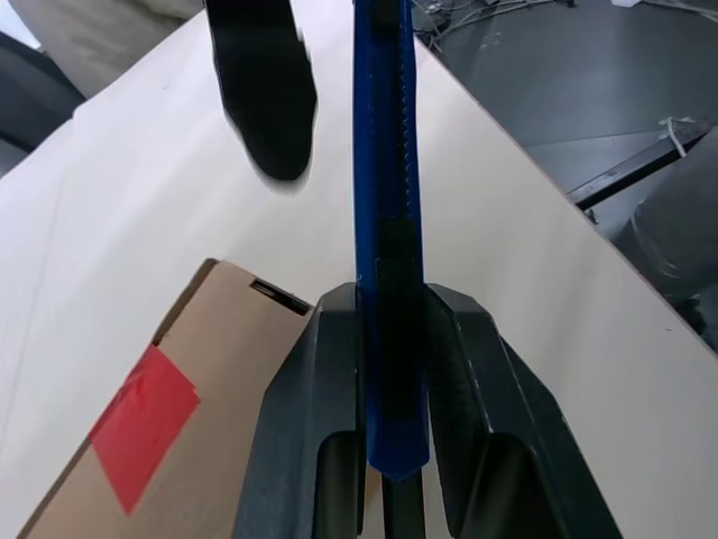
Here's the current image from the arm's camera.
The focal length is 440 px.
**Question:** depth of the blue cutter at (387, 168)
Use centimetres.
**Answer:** 9.9

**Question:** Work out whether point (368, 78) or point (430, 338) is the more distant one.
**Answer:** point (368, 78)

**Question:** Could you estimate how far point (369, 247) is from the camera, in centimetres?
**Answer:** 9.4

